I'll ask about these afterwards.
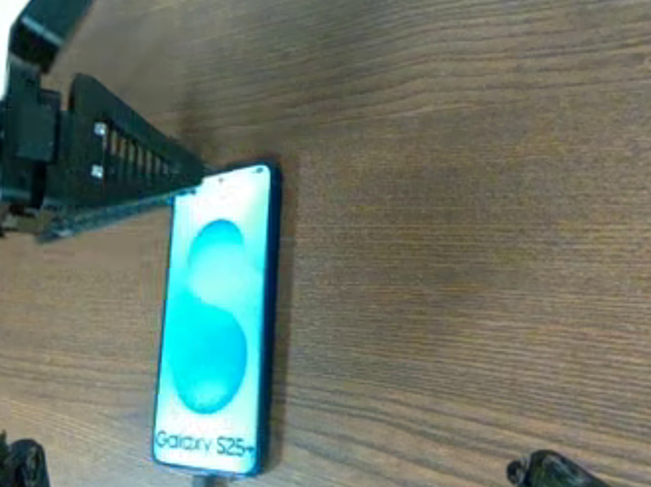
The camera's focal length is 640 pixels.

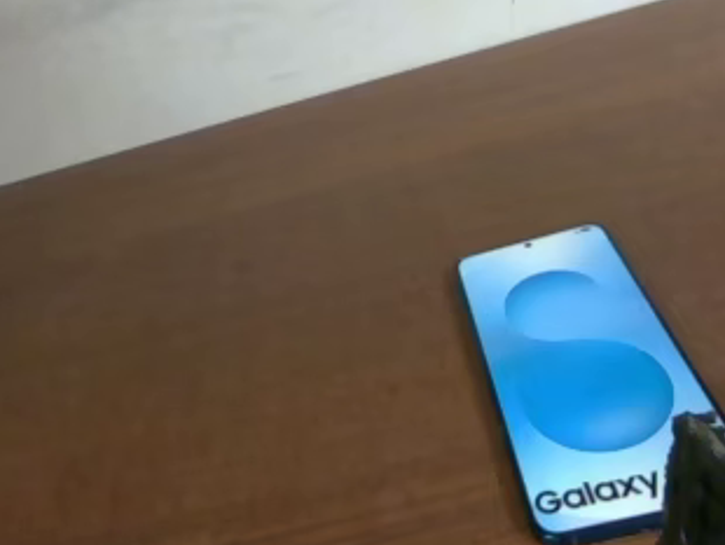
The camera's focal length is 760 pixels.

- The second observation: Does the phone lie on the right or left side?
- Right
